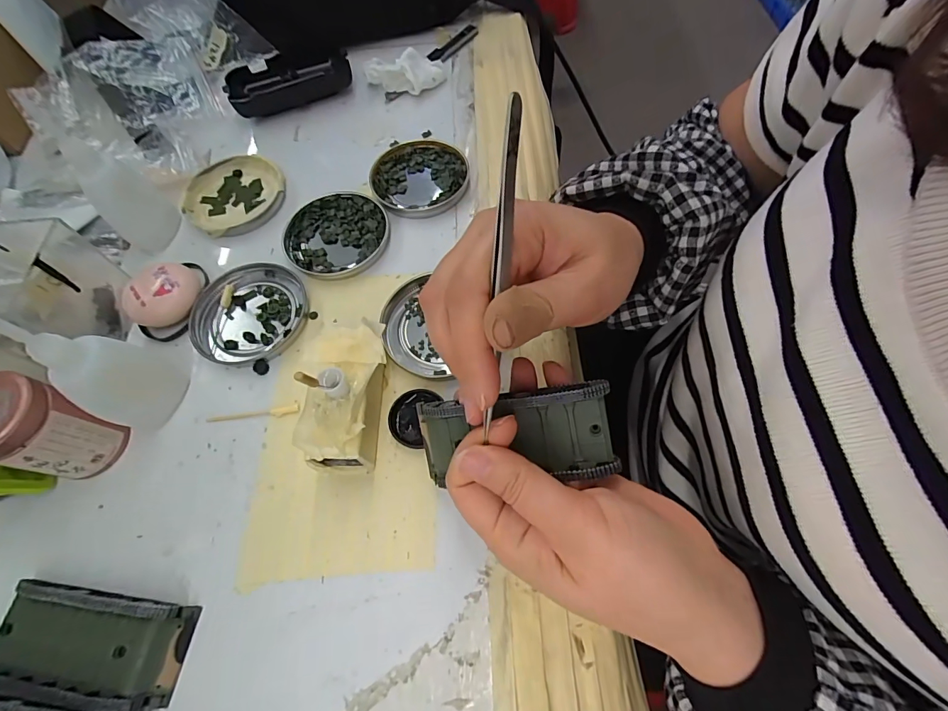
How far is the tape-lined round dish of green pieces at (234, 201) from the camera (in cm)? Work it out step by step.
Endpoints: (184, 195), (285, 195)
True size ≈ 8.3 cm
Apparent size = 285 - 184 = 101 px
Focal length ≈ 420 px
Distance = focal length * true size / apparent size = 420 * 8.3 / 101 = 34.5 cm
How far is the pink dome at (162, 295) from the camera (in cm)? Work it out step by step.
Endpoints: (122, 290), (200, 290)
True size ≈ 5.6 cm
Apparent size = 200 - 122 = 78 px
Distance = focal length * true size / apparent size = 420 * 5.6 / 78 = 30.2 cm
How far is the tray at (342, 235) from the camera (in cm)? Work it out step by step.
Endpoints: (283, 237), (389, 236)
True size ≈ 8.1 cm
Apparent size = sqrt((389 - 283)^2 + (237 - 236)^2) = 106 px
Distance = focal length * true size / apparent size = 420 * 8.1 / 106 = 32.1 cm
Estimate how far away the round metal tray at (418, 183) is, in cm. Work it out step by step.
Endpoints: (368, 178), (468, 178)
True size ≈ 8.2 cm
Apparent size = 468 - 368 = 100 px
Distance = focal length * true size / apparent size = 420 * 8.2 / 100 = 34.4 cm
